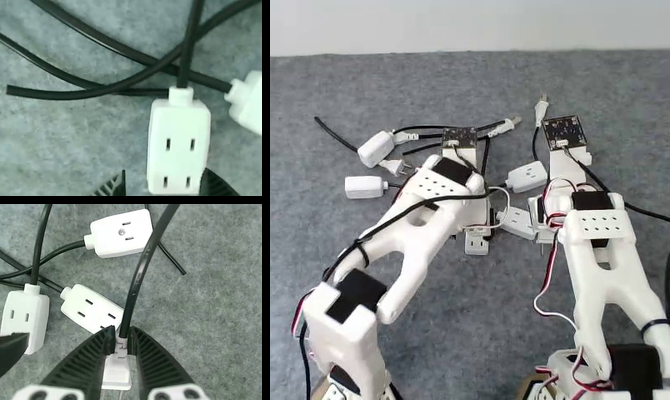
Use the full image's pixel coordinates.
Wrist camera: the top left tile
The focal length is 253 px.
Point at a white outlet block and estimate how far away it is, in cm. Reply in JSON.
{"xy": [179, 146], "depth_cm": 12.7}
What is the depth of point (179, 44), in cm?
12.4
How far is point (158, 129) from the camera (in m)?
0.12
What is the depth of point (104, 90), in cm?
12.5
